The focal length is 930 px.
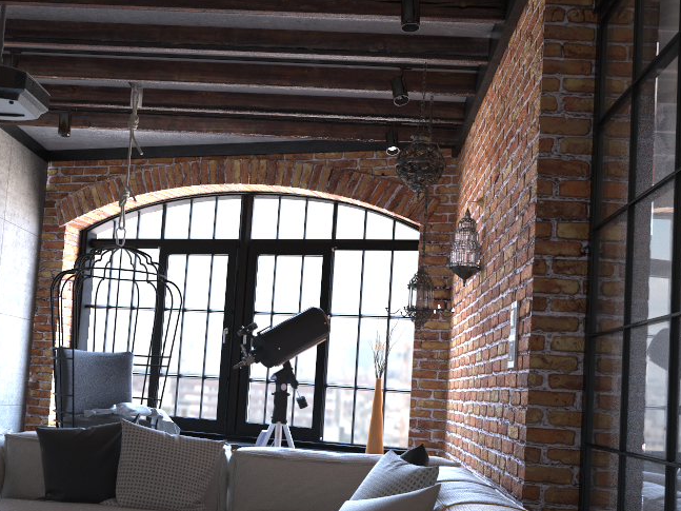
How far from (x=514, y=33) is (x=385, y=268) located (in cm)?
4106

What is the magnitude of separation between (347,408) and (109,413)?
39.6m

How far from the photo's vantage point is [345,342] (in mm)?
44833

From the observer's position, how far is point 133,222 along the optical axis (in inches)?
1775

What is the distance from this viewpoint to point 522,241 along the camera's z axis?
11.9ft

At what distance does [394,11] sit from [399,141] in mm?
2070

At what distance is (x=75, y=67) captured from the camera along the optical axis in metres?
5.27

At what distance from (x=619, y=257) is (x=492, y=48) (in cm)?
187

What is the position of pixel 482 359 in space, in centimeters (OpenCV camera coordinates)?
(69, 51, 456)

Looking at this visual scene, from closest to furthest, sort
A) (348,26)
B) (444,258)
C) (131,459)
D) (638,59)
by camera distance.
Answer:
1. (638,59)
2. (131,459)
3. (348,26)
4. (444,258)

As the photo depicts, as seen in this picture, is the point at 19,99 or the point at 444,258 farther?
the point at 444,258

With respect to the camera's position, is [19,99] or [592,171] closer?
[592,171]

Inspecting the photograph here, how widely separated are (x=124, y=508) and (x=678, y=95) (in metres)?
2.60

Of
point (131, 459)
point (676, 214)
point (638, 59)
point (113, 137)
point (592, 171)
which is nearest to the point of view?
point (676, 214)

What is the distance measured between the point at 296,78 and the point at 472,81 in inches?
38.1

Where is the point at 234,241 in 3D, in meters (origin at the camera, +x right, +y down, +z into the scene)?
(-0.82, -0.10, 7.19)

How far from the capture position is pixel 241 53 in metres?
4.76

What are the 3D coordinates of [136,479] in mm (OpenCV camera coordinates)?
(-853, 937, 3822)

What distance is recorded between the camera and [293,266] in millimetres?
45469

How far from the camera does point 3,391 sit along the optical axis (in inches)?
266

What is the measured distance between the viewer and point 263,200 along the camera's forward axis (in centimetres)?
4595

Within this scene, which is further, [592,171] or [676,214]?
[592,171]

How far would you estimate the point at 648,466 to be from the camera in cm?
256
